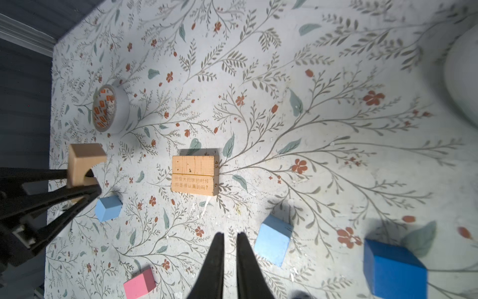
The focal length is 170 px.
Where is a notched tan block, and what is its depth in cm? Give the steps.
Position in the image: (201, 165)
Edges: (195, 156), (195, 174)
Span in the image = 174 - 156 = 18 px
Physical span ≈ 2.4 cm
Depth = focal length × physical span / span in the image = 170 × 2.4 / 18 = 22.7 cm
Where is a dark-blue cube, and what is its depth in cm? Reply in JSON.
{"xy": [395, 273], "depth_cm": 12.3}
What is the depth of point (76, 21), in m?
0.51
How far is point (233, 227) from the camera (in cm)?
21.7
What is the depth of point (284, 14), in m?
0.20
